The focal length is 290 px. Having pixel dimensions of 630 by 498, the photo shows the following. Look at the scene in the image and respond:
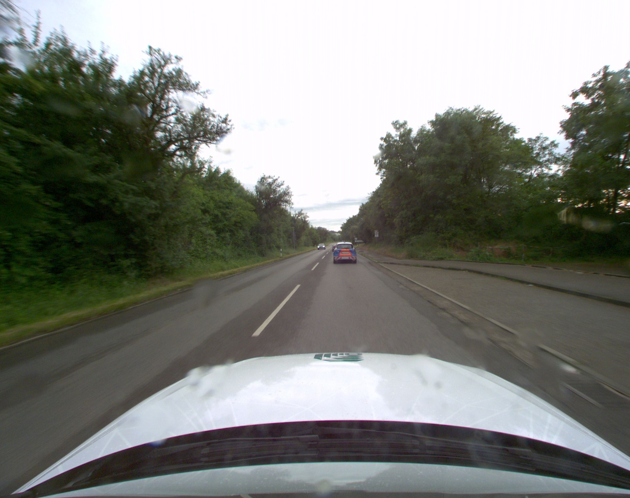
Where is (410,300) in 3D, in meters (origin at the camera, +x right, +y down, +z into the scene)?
(2.49, 1.32, 7.52)

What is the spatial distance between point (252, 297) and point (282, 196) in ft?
83.1

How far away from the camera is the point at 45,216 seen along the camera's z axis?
34.5 feet

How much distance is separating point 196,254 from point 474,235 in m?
19.6

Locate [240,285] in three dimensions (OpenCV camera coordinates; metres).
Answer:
(-2.84, 1.40, 11.78)

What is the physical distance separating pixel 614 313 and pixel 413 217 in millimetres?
19916

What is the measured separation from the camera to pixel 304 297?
841 cm

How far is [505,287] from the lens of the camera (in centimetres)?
839

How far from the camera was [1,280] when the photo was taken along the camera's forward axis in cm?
925

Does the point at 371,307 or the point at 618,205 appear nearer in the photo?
the point at 371,307

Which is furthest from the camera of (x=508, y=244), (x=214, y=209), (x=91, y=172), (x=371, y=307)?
(x=214, y=209)

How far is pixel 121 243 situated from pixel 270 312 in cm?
972

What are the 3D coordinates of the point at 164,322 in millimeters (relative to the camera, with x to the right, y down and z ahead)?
(-3219, 1548, 6648)

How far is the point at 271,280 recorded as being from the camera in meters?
13.1

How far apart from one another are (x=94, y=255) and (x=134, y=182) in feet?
10.6

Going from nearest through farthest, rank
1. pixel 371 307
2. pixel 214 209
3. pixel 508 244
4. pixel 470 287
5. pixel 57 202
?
pixel 371 307 → pixel 470 287 → pixel 57 202 → pixel 508 244 → pixel 214 209

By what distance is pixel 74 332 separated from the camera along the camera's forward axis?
6.45 metres

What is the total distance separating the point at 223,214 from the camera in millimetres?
27453

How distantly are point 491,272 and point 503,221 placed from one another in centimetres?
1149

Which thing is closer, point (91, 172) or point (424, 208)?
point (91, 172)

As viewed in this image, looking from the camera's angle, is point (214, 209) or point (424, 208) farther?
point (424, 208)

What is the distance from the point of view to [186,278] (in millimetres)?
15619

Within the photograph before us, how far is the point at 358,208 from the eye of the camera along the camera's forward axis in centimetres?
6136
